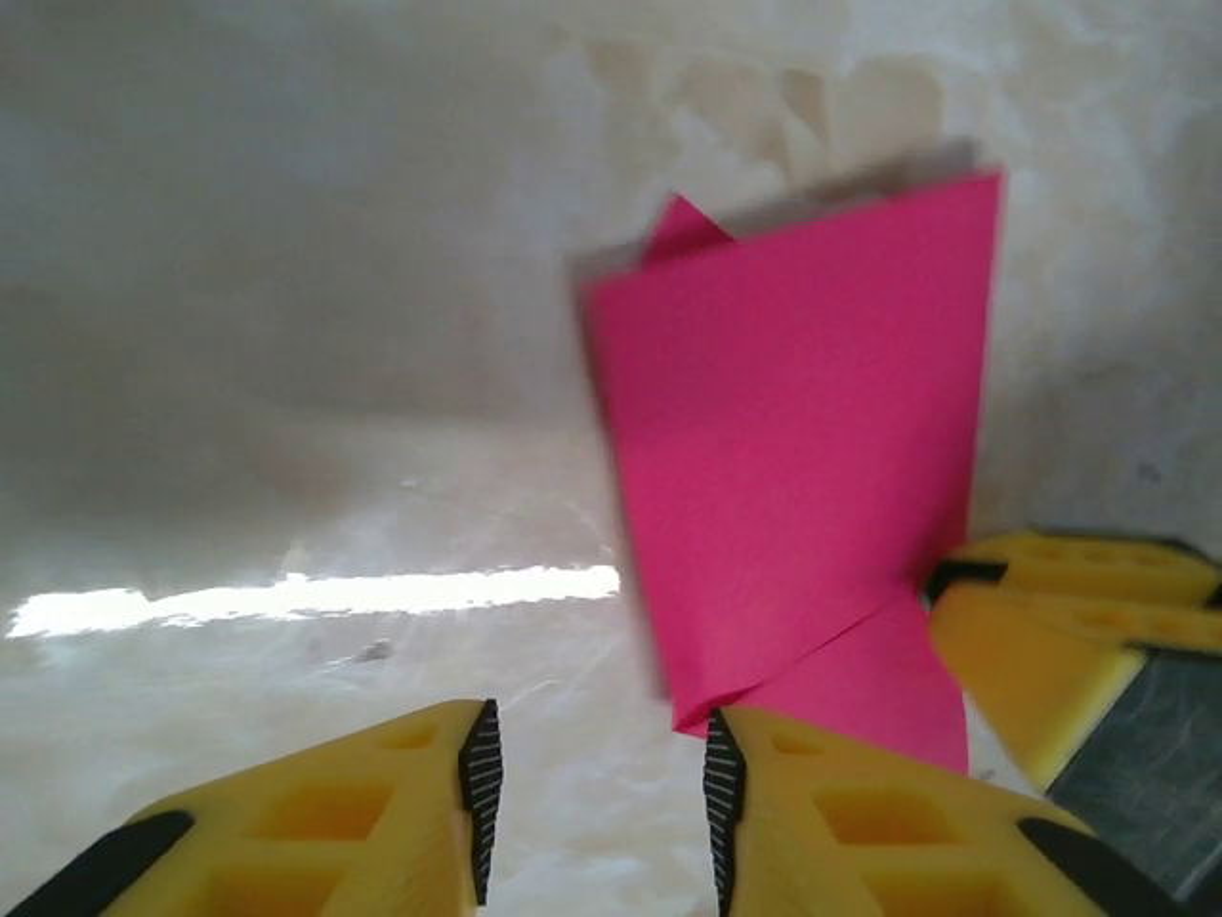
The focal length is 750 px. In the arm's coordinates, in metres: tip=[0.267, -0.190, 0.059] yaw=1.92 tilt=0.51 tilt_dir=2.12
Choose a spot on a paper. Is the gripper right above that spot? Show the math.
Paper: at (787, 373)
Where the gripper would land: (475, 577)
Offset right in the picture ≈ 0.064 m
Offset up in the picture ≈ 0.030 m
Picture right, in the arm's axes = (cos(yaw), sin(yaw)) = (cos(1.92), sin(1.92)) = (-0.342, 0.940)
Picture up, in the arm's axes = (-sin(yaw), cos(yaw)) = (-0.940, -0.342)
Move = offset right × picture right + offset up × picture up = 0.064 × (-0.342, 0.940) + 0.030 × (-0.940, -0.342) = (-0.050, 0.050) m
New position = tip + move = (0.267, -0.190) + (-0.050, 0.050) = (0.217, -0.140) m
Distance to move = √((-0.050)² + 0.050²) = 0.071 m
Lined up (within 0.02 m)? 0.071 ≥ 0.02, so no
